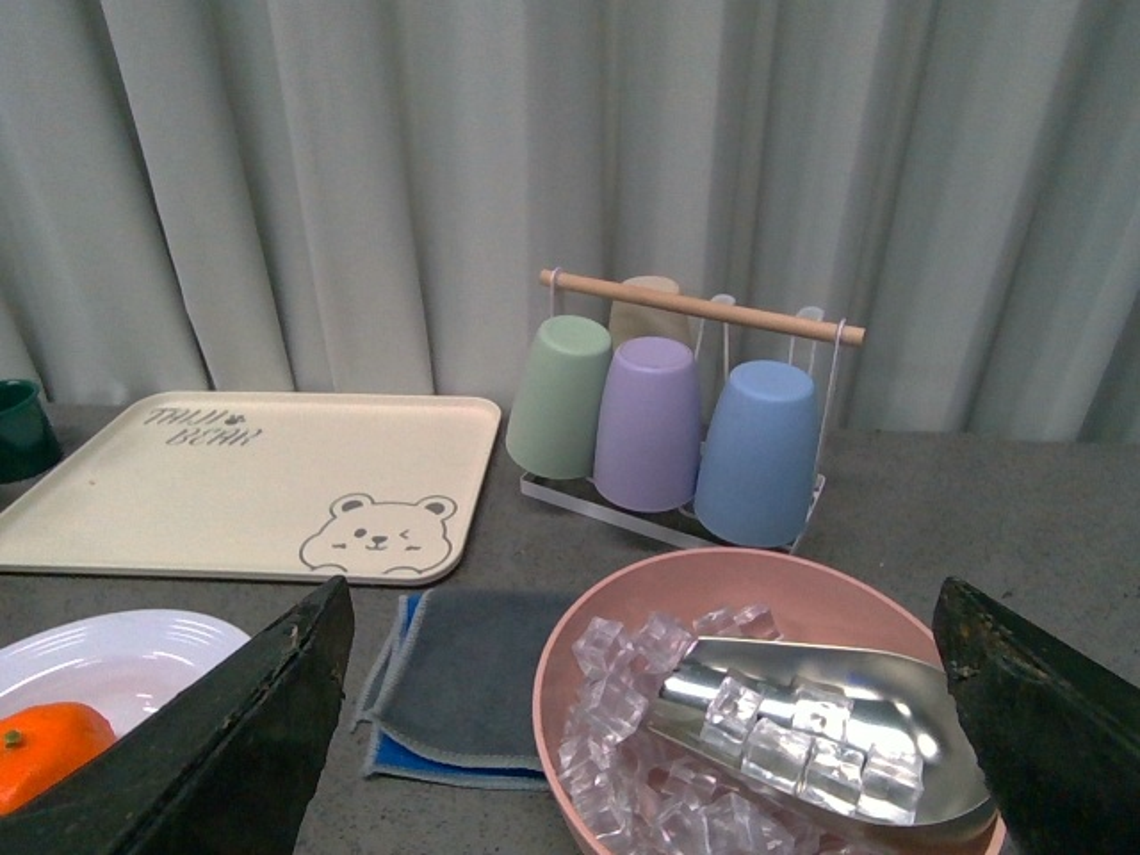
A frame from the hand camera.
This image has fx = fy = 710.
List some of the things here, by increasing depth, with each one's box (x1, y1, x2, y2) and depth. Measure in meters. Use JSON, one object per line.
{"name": "clear ice cube", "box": [857, 746, 923, 825], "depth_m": 0.288}
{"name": "clear ice cube", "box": [800, 737, 864, 816], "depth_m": 0.295}
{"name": "clear ice cube", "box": [572, 780, 632, 839], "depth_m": 0.300}
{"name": "clear ice cube", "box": [741, 718, 814, 794], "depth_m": 0.305}
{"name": "clear ice cube", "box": [791, 680, 853, 743], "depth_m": 0.315}
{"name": "clear ice cube", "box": [700, 673, 762, 757], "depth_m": 0.323}
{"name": "clear ice cube", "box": [582, 675, 648, 743], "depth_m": 0.331}
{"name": "orange fruit", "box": [0, 702, 116, 816], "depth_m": 0.335}
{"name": "clear ice cube", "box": [572, 616, 634, 680], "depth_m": 0.358}
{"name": "clear ice cube", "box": [632, 613, 695, 673], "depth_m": 0.362}
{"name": "clear ice cube", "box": [734, 604, 782, 639], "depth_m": 0.382}
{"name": "pink bowl", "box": [533, 547, 1006, 855], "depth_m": 0.386}
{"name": "clear ice cube", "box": [693, 607, 741, 638], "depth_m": 0.387}
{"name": "white plate", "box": [0, 609, 249, 737], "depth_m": 0.427}
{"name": "blue cup", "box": [693, 360, 821, 549], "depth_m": 0.444}
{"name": "purple cup", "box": [593, 337, 702, 513], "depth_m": 0.472}
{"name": "green cup", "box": [506, 315, 613, 479], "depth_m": 0.518}
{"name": "beige cutting board", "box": [0, 392, 501, 586], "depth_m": 0.621}
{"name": "green cup", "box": [0, 379, 62, 483], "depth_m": 0.633}

